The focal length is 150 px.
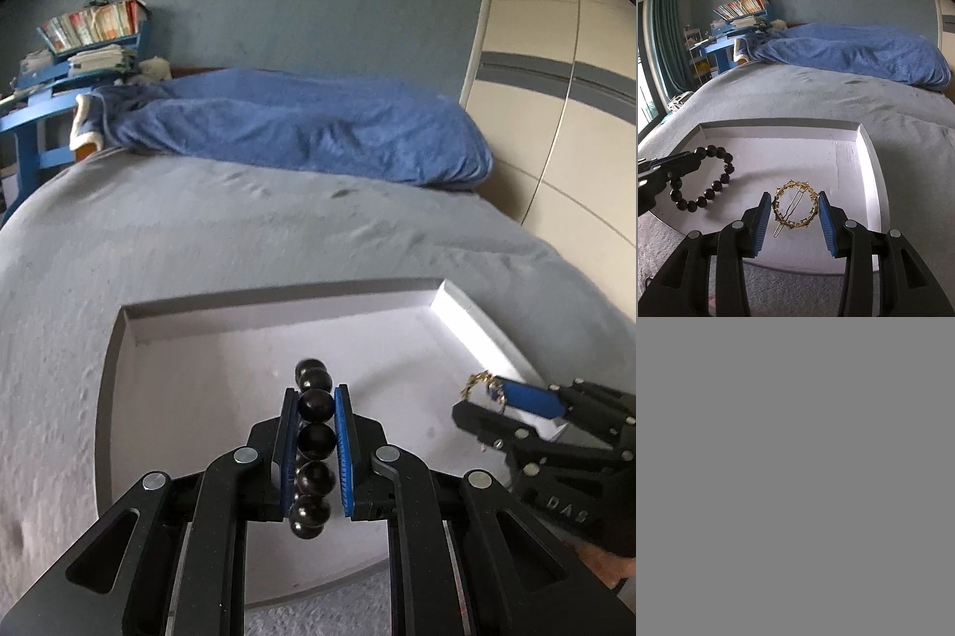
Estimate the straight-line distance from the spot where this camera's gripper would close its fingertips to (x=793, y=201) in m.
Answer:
0.024

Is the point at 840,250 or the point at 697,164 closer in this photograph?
the point at 840,250

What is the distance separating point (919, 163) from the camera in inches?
7.26

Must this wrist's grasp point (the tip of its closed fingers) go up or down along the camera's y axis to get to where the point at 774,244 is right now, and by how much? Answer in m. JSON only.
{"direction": "down", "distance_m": 0.045}

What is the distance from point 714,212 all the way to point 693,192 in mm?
56

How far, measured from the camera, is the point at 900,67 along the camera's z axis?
1.795ft

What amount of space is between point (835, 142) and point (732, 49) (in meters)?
2.068

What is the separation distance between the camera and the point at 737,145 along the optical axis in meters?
0.236

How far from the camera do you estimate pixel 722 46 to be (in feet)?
3.404

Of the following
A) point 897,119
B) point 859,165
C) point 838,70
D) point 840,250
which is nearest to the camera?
point 840,250

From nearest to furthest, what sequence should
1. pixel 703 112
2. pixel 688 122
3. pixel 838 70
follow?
pixel 688 122 → pixel 703 112 → pixel 838 70

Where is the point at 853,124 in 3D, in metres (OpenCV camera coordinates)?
(0.083, -0.049, 0.203)

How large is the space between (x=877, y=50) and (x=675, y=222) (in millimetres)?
1068

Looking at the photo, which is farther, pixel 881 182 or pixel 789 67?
pixel 789 67

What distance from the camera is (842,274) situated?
10.0 centimetres

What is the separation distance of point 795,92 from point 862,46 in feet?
2.105

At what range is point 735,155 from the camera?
0.219 metres

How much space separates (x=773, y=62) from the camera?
793mm

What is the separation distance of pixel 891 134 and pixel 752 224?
0.903 ft

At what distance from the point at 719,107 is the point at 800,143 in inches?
11.65

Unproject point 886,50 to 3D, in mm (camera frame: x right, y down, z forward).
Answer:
(528, -631, 583)

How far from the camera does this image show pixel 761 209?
95 millimetres

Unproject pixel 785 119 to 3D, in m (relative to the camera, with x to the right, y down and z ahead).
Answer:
(-0.017, -0.058, 0.219)

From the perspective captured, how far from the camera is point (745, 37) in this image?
28.16 inches

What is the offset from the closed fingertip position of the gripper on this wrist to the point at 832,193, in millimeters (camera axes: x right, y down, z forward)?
(43, 1, 35)

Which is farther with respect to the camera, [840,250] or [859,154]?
[859,154]

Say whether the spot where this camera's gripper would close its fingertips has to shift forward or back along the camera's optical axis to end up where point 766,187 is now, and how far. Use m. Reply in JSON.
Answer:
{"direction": "forward", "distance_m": 0.047}
